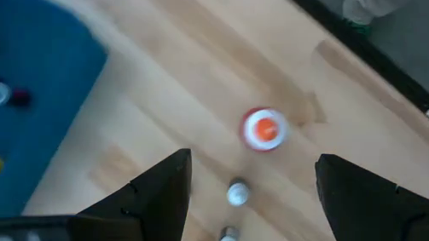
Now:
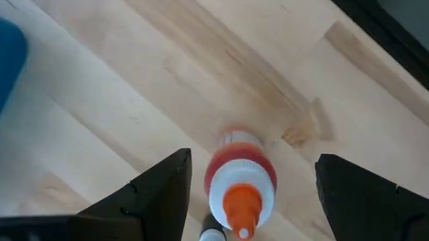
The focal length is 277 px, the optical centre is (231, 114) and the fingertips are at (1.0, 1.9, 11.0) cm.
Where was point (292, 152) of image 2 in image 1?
[295, 131]
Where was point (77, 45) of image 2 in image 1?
[141, 54]
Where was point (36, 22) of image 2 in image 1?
[114, 39]
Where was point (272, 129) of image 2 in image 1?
[280, 113]
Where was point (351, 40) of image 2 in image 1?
[336, 52]
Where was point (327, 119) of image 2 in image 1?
[321, 108]
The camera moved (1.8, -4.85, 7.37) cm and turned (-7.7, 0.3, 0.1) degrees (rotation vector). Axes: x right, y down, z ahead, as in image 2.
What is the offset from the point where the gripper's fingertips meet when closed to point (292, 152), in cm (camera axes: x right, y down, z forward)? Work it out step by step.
Same point in image 1: (295, 131)
Lens distortion: small
Corrected for the turn = (295, 131) rotated by (7.7, -0.3, -0.1) degrees = (294, 94)
Disparity in y = 94 - 152 = -58 px
Pixels from centre = 94 - 114 = -20 px
Depth = (focal length × move down - pixels from centre × move ahead) / disparity = (277 × (-4.85) - (-20) × 7.37) / (-58) = (-1343.45 - (-147.4)) / (-58) = -1196.05 / (-58) = 20.6 cm
Right of the camera = (x - centre x) × depth / focal length = (292 - 231) × 20.6 / 277 = 4.5 cm
Down from the camera = (y - centre y) × depth / focal length = (152 - 114) × 20.6 / 277 = 2.8 cm
Offset = (right, down, depth) - fingertips = (4.5, 2.8, 20.6) - (1.0, 1.9, 11.0) = (3.5, 0.9, 9.6) cm
Is that point where the fingertips would close? no
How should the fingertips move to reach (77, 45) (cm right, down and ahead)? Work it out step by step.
Same point in image 1: (141, 54)
Lens distortion: small
Corrected for the turn = (141, 54) rotated by (7.7, -0.3, -0.1) degrees = (136, 14)
Disparity in x = 136 - 77 = 59 px
Pixels from centre = 136 - 231 = -95 px
Depth = (focal length × move right - pixels from centre × move ahead) / disparity = (277 × 1.8 - (-95) × 7.37) / 59 = (498.6 - (-700.15)) / 59 = 1198.75 / 59 = 20.3 cm
Right of the camera ≈ -11.5 cm
Down from the camera ≈ -5.1 cm
Offset = (right, down, depth) - fingertips = (-11.5, -5.1, 20.3) - (1.0, 1.9, 11.0) = (-12.5, -7.0, 9.3) cm
Is that point where the fingertips would close? no
